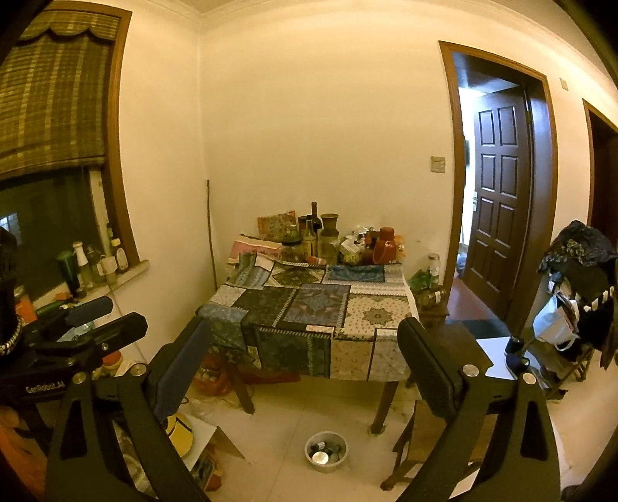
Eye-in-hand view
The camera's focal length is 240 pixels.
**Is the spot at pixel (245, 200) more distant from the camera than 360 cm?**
nope

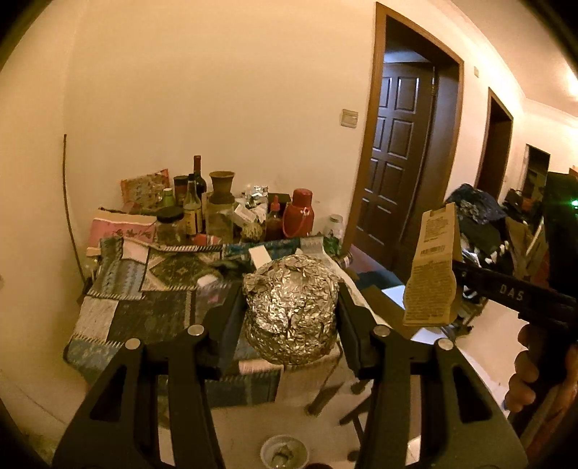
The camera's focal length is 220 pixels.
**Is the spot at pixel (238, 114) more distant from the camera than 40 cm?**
yep

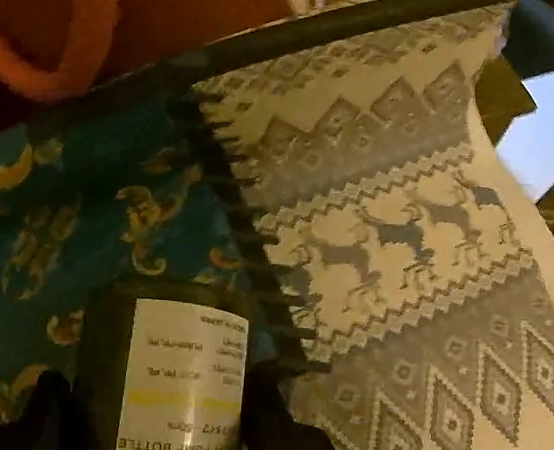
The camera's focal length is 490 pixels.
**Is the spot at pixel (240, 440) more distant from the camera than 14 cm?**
nope

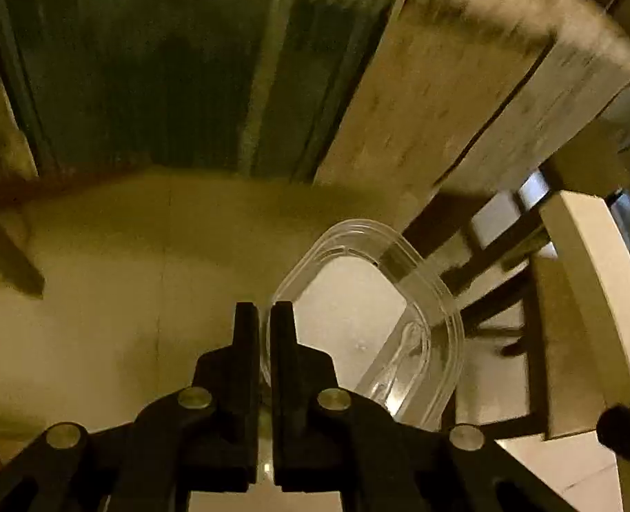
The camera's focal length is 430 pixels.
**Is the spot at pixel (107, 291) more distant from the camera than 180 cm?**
nope

